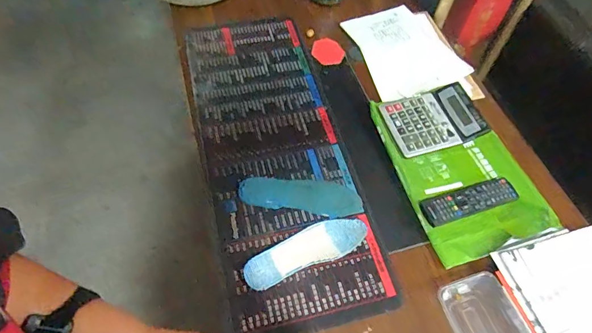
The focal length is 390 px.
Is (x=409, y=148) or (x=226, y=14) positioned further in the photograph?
(x=226, y=14)

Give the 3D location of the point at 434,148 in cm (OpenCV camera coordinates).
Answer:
(27.9, -3.7, 78.5)

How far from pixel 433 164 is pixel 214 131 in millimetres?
452

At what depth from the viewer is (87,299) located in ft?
1.210

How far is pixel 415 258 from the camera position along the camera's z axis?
2.266 feet

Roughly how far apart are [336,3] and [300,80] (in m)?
0.320

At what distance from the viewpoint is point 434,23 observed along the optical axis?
1.079 metres

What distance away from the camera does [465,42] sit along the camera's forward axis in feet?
3.854

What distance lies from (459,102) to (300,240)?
1.473ft

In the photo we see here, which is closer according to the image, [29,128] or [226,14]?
[226,14]

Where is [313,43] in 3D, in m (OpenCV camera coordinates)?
(0.045, -0.308, 0.974)

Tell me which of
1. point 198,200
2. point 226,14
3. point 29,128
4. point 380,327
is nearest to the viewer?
point 380,327

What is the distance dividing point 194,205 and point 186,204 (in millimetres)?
51

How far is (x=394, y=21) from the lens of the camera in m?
1.033

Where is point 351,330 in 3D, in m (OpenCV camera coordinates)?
(0.089, 0.262, 0.621)

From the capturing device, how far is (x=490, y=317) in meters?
0.638

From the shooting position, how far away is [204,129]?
2.703 feet

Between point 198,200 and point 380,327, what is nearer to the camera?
point 380,327

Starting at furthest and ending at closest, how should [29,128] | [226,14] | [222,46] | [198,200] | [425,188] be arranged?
[29,128] → [198,200] → [226,14] → [222,46] → [425,188]

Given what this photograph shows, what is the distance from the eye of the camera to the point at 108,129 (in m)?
1.866

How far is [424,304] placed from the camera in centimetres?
64.2

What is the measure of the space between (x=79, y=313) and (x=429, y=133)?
2.211 ft

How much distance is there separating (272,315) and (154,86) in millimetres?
1549
